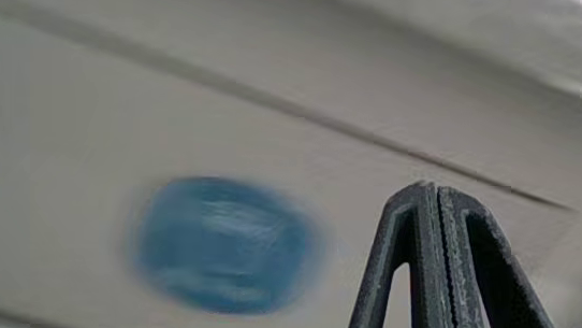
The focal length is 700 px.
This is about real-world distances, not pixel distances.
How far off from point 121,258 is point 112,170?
0.06 metres

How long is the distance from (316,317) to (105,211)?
0.14 meters

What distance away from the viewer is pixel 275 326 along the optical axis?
1.377ft

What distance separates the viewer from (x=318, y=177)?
36.7 centimetres

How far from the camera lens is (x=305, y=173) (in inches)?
14.40

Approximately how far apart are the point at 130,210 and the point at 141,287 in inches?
2.09

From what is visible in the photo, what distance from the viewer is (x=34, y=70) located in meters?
0.34

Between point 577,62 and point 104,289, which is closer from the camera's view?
point 577,62

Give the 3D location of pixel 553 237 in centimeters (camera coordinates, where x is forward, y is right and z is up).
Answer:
(38.3, 14.9, -4.1)

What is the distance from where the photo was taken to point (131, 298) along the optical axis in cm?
40.7

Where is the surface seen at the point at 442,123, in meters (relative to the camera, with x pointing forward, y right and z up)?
(0.347, 0.076, 0.020)

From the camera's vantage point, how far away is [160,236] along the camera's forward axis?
385 mm

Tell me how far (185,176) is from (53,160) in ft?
0.21

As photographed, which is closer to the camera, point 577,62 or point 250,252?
point 577,62

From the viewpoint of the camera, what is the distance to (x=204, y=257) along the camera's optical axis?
0.39 metres

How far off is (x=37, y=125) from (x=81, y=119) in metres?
0.02

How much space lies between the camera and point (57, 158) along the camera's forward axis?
14.20 inches

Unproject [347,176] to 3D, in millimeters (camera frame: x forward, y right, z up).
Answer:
(367, 30, -7)

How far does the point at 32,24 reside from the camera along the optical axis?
327mm

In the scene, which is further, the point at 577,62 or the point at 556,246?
the point at 556,246

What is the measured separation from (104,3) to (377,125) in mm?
135
